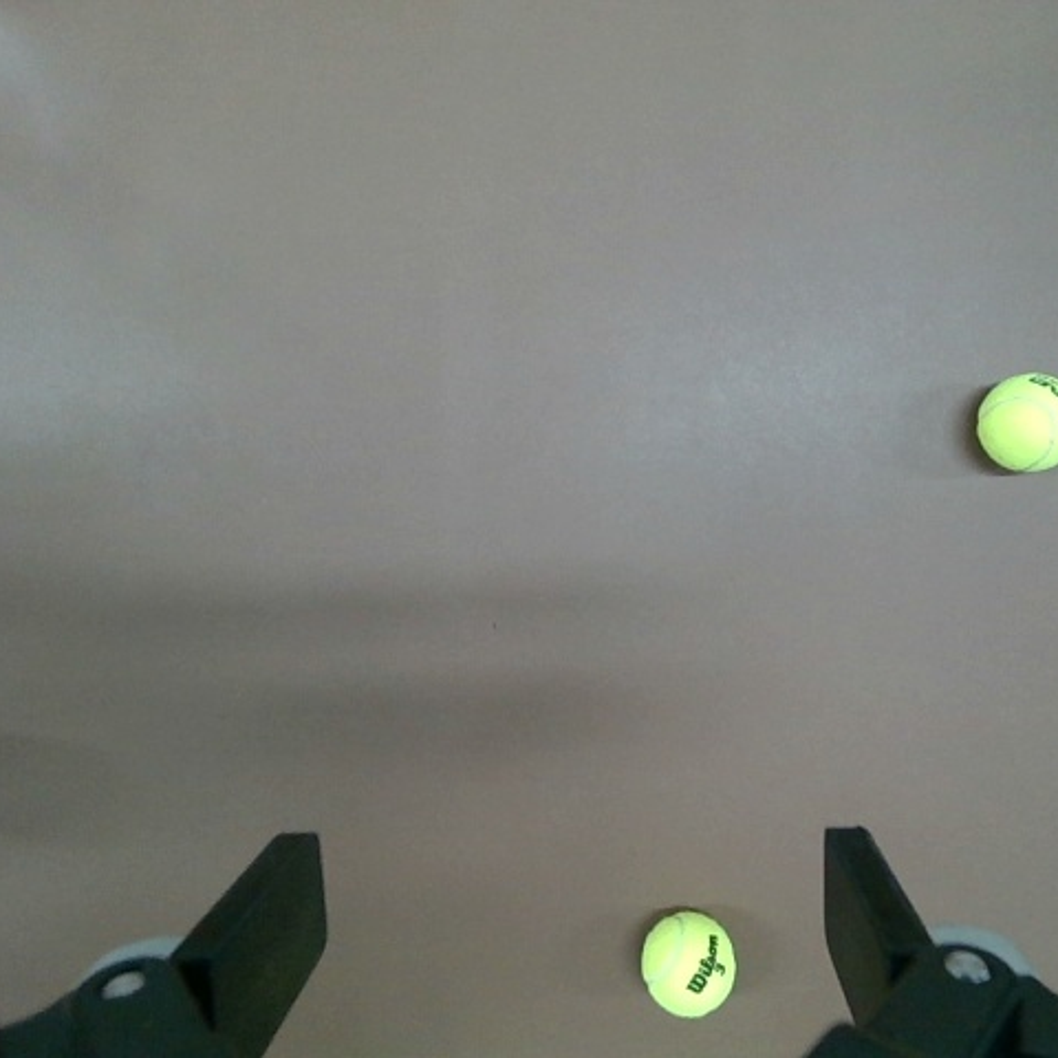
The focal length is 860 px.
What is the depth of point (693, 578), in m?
0.629
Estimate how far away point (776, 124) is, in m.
0.601
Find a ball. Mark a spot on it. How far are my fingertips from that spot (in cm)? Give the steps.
Where the fingertips would meet: pixel (574, 843), depth ≈ 16.4 cm
Ball: pixel (686, 957), depth ≈ 59.6 cm
Ahead = object depth − fingertip depth = 59.6 − 16.4 = 43.2 cm
Right of the fingertips ≈ 5.0 cm
Down from the fingertips ≈ 23.9 cm
Straight-line distance = √(ahead² + right² + down²) = √(43.2² + 5.0² + 23.9²) = 49.6 cm
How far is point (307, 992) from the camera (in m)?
0.661
